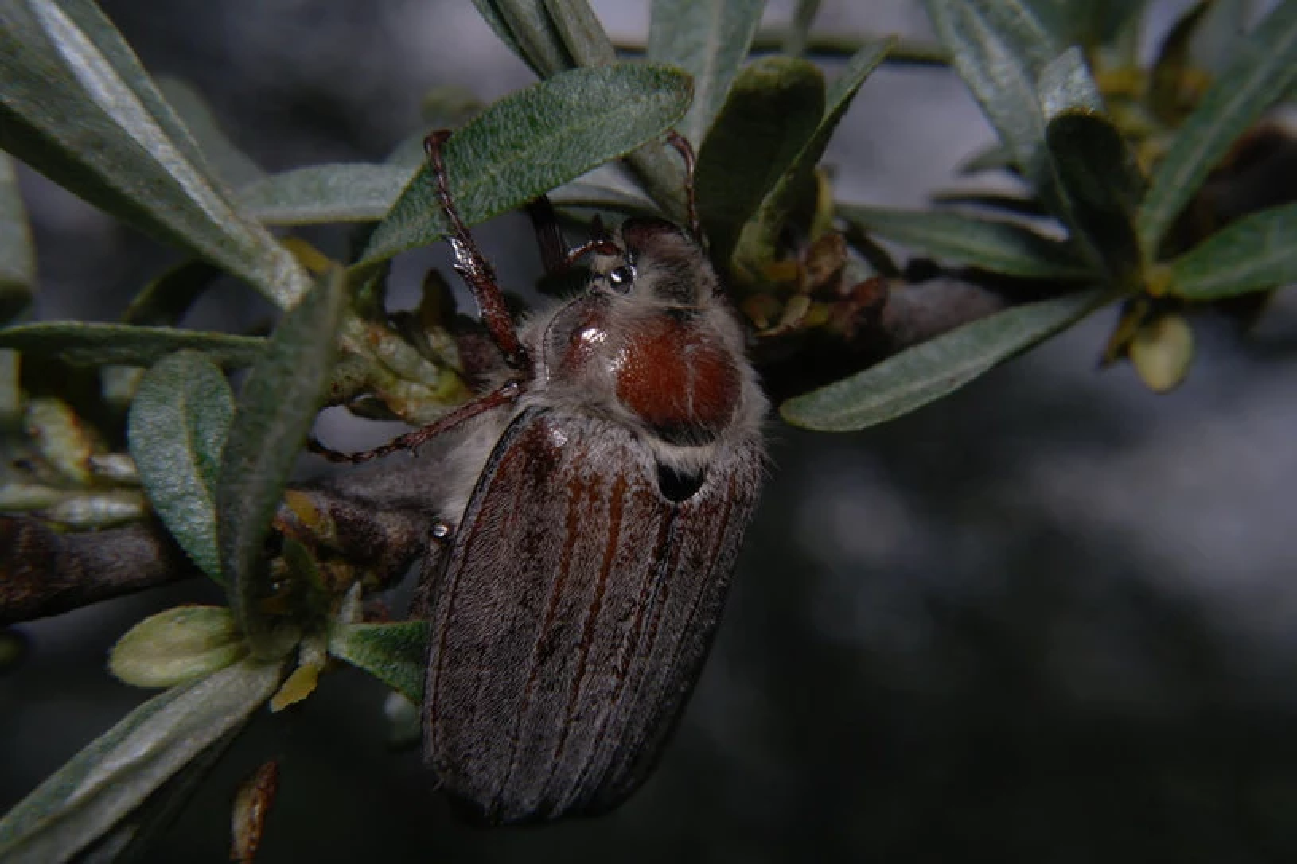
Tell me the distance from the viewpoint to the green leaf at pixel (274, 449). Report lengths in m.

0.056 m

